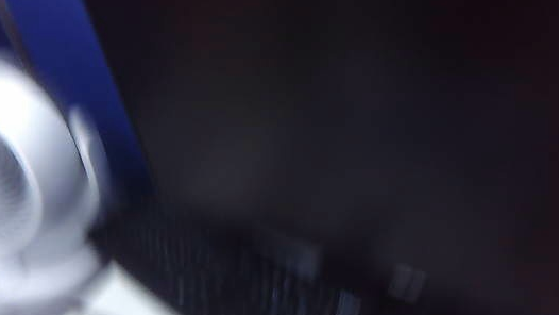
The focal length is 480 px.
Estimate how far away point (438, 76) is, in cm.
31.2
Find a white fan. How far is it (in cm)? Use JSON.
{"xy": [23, 172], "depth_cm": 58.2}
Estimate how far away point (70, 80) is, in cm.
71.7
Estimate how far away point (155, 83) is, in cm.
43.3
